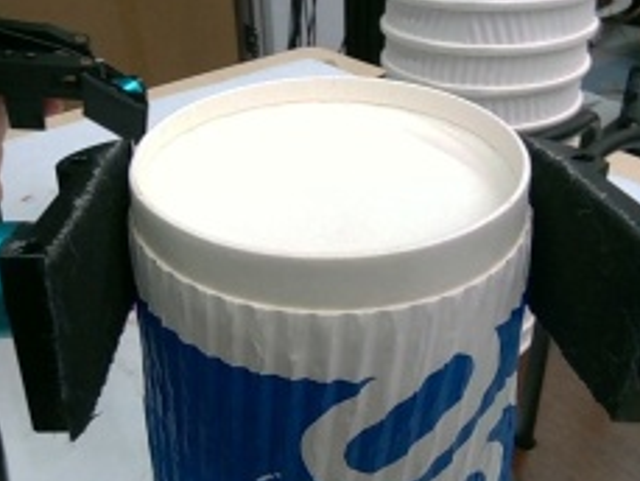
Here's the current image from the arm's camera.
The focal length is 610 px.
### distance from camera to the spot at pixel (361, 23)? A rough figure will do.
It's 1.5 m away.

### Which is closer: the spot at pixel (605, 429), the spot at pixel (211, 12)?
The spot at pixel (605, 429) is nearer.

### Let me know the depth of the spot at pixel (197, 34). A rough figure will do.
Approximately 2.0 m.

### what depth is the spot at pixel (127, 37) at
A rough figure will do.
The depth is 1.8 m.

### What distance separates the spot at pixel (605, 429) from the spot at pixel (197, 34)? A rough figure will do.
1.9 m

